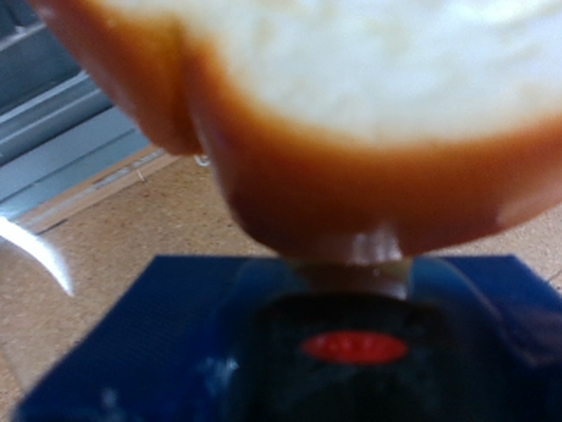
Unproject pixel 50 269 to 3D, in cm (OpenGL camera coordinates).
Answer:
(-13.2, -3.3, -29.7)

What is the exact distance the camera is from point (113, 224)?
30.6cm

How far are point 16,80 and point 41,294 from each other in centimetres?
12.4

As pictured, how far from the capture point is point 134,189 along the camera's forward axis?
312mm

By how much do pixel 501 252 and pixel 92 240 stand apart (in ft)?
0.754

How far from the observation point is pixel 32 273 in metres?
0.296

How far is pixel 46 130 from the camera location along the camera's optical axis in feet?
0.783

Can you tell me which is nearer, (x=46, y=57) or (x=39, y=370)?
(x=46, y=57)

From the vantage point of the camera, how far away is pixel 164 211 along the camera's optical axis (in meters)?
0.308

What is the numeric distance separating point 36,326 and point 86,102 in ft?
0.418

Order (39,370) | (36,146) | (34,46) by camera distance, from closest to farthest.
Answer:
(34,46)
(36,146)
(39,370)

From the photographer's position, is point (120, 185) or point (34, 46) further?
point (120, 185)

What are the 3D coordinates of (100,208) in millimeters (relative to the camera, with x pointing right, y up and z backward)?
(-108, 1, -308)

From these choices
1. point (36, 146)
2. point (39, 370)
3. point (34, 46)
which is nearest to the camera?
point (34, 46)

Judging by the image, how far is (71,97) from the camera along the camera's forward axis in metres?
0.235

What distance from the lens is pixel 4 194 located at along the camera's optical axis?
23.8 centimetres

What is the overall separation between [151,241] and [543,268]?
21.9 cm

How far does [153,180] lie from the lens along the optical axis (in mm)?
314

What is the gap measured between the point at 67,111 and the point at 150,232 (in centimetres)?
8.9

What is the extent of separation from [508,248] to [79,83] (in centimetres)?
23.7

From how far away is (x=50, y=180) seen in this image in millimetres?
243

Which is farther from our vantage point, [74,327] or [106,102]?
[74,327]

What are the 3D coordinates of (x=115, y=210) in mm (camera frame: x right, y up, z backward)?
(-100, 0, -308)
